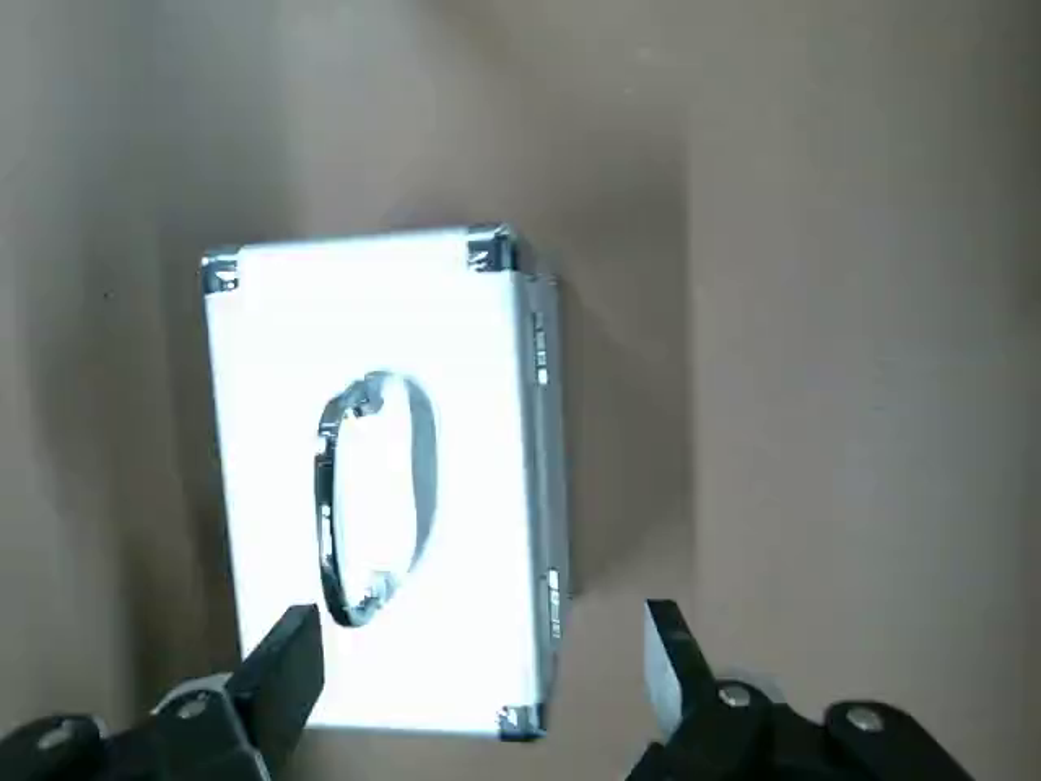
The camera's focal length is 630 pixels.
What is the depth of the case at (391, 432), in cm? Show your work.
Real size ≈ 24.2 cm
Edges: (375, 236), (417, 729)
Size in the image = √((417 - 375)² + (729 - 236)²) = 495 px
Distance = focal length × real size / size in the image = 630 × 24.2 / 495 = 30.8 cm
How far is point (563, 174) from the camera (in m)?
0.423
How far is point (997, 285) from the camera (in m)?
0.389
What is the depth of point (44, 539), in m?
0.515
